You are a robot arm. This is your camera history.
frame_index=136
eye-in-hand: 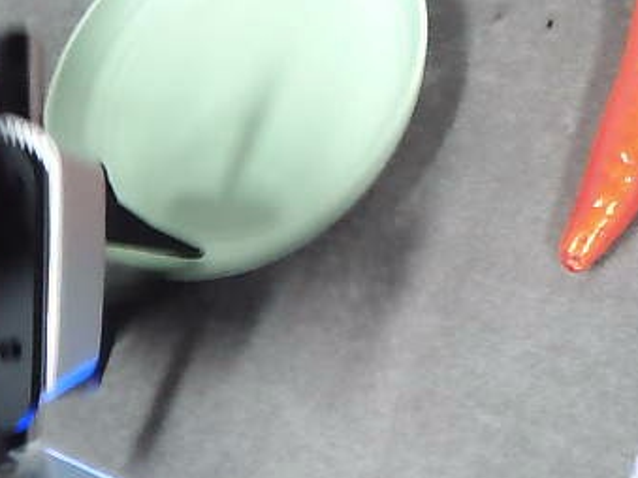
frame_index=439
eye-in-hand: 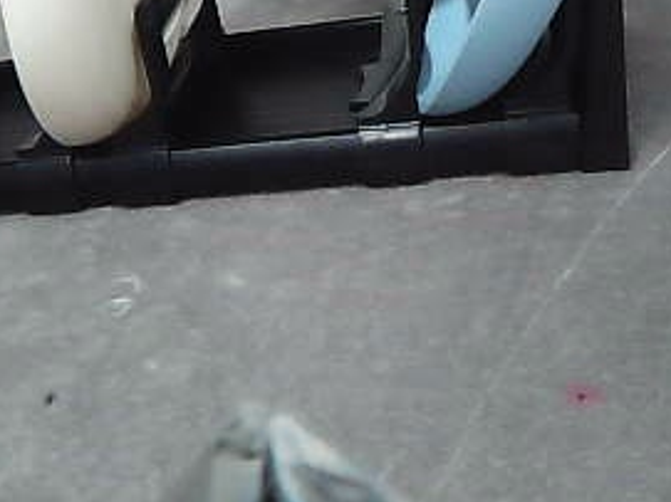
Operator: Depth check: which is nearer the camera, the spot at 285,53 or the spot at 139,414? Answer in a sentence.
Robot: Measured from the camera, the closer of the spot at 285,53 and the spot at 139,414 is the spot at 139,414.
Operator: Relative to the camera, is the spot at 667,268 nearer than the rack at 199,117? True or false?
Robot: True.
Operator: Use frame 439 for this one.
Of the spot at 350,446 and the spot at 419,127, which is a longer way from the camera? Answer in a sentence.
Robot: Comparing how far the spot at 350,446 and the spot at 419,127 are from the camera, the farther is the spot at 419,127.
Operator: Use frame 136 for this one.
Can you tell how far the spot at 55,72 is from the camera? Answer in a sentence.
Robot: The distance between the lens and the spot at 55,72 is 46.8 centimeters.
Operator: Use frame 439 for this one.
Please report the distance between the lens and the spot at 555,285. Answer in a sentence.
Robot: The camera is separated from the spot at 555,285 by 34.7 centimeters.
